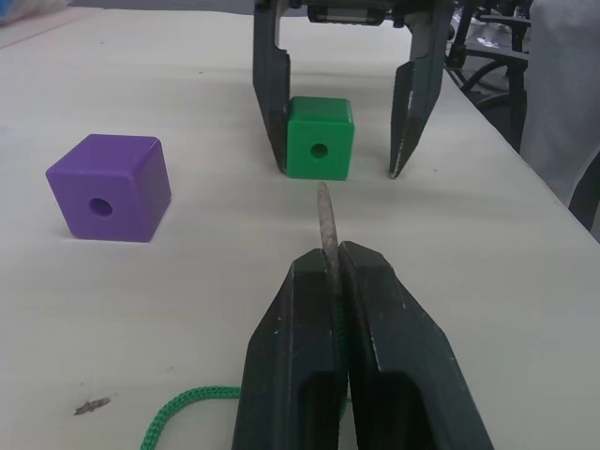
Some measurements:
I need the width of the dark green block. 2.9 centimetres
